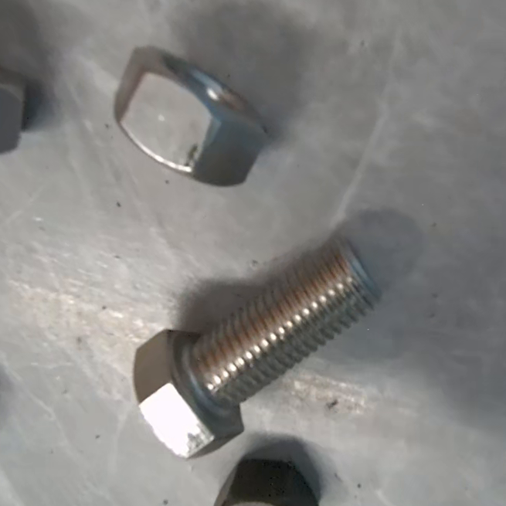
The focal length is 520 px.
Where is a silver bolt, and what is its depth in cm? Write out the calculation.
Location: (198, 375)
Opposite edges: (145, 416), (369, 278)
Size in pixels = √((369 - 145)² + (416 - 278)²) = 263 px
True size ≈ 4.9 cm
Distance from the camera = focal length × true size / size in pixels = 520 × 4.9 / 263 = 9.7 cm
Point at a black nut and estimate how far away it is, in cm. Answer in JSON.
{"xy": [270, 480], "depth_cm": 12.1}
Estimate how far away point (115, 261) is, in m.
0.117
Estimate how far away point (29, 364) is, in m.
0.128
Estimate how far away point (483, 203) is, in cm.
10.5
